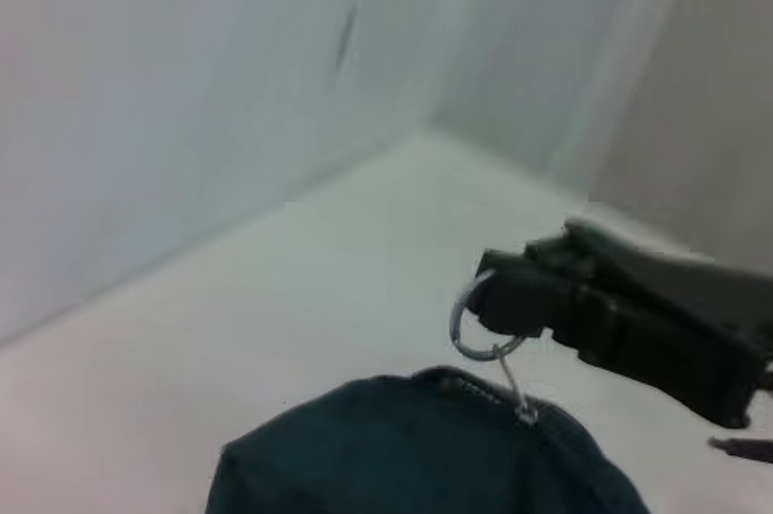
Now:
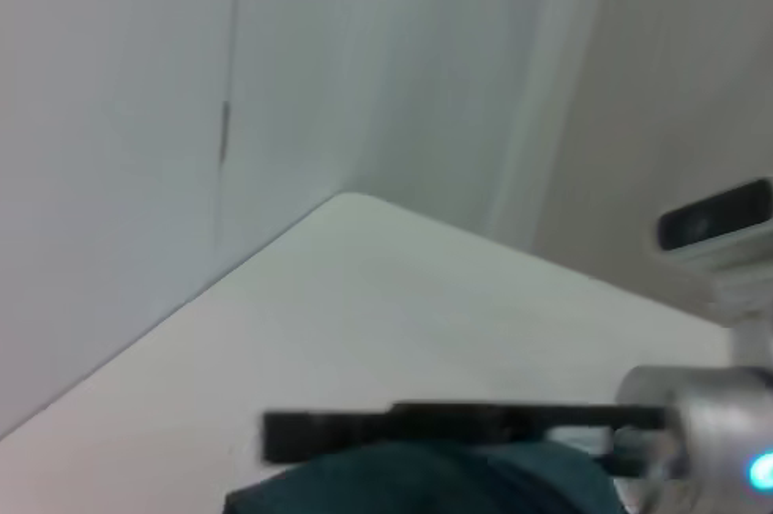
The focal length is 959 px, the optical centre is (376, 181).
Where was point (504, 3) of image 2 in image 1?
out of view
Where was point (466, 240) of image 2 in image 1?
[535, 191]
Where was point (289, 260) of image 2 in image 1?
[372, 182]
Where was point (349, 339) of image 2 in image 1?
[424, 258]
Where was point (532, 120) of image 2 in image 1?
[597, 101]
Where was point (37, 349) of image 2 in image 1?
[160, 211]
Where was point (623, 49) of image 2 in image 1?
[696, 45]
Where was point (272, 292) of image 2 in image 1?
[356, 207]
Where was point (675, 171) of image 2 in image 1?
[728, 171]
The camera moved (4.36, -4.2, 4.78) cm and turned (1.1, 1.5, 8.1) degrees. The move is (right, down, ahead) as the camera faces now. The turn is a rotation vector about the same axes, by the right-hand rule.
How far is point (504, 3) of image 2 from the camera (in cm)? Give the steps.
In image 1: out of view, so can't triangulate
Depth by eye ≈ 102.6 cm
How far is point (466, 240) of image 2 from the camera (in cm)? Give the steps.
In image 1: (535, 191)
Lens distortion: small
With the camera's turn undone = (535, 191) rotated by (-1.1, -1.5, -8.1) degrees = (511, 189)
Parallax in y = 189 - 240 = -51 px
Pixels from centre = 189 - 181 = 8 px
Depth = (focal length × move down - pixels from centre × move ahead) / parallax = (959 × (-4.2) - 8 × 4.78) / (-51) = (-4027.8 - 38.24) / (-51) = -4066.04 / (-51) = 79.7 cm
